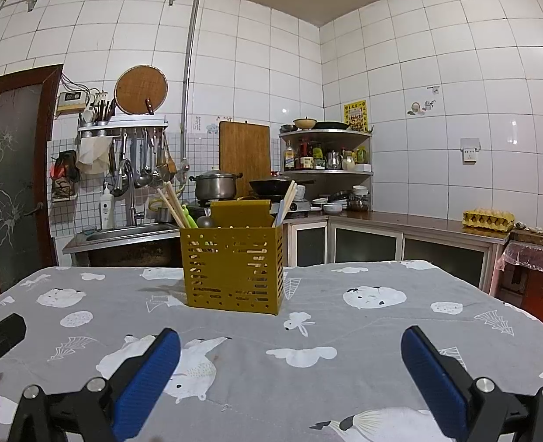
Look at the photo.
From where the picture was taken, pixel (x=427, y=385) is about 6.9cm away.
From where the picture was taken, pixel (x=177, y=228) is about 129.7cm away.
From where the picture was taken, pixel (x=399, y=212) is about 188.3cm away.
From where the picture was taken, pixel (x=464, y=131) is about 139.0cm away.
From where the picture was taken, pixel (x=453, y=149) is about 147.6cm away.
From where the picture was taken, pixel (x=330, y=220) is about 172.7cm away.
